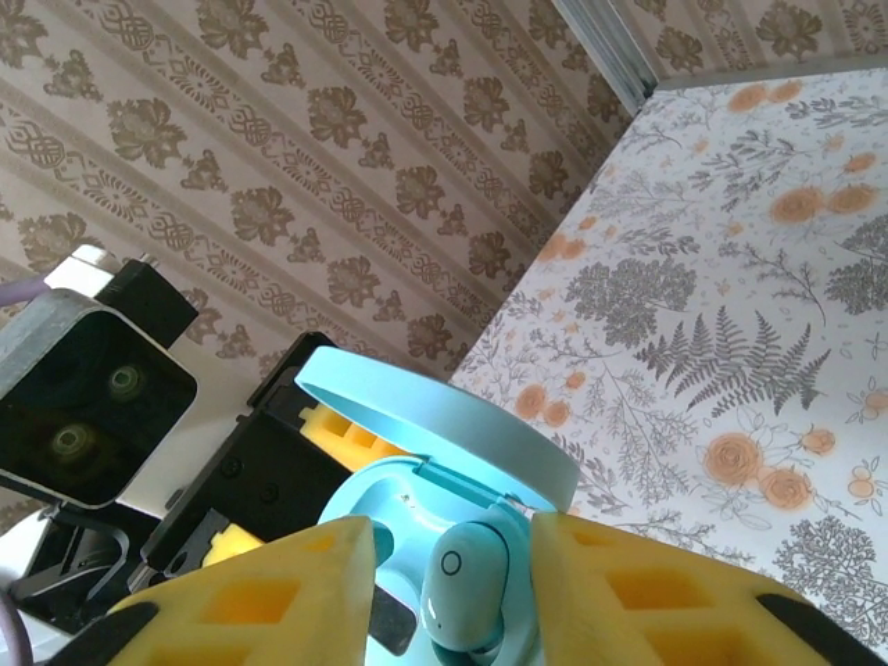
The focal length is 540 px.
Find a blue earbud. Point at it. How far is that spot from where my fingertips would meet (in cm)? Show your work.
Where the fingertips would meet: pixel (454, 539), depth ~ 9.3 cm
Blue earbud: pixel (466, 572), depth ~ 9.3 cm
Forward = object depth - fingertip depth = 9.3 - 9.3 = 0.0 cm
Right of the fingertips ~ 0.2 cm
Down from the fingertips ~ 0.5 cm
Distance = sqrt(forward**2 + right**2 + down**2) = sqrt(0.0**2 + 0.2**2 + 0.5**2) = 0.5 cm
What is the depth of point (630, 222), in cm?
61.5
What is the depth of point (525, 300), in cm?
67.6
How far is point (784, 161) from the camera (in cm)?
50.8
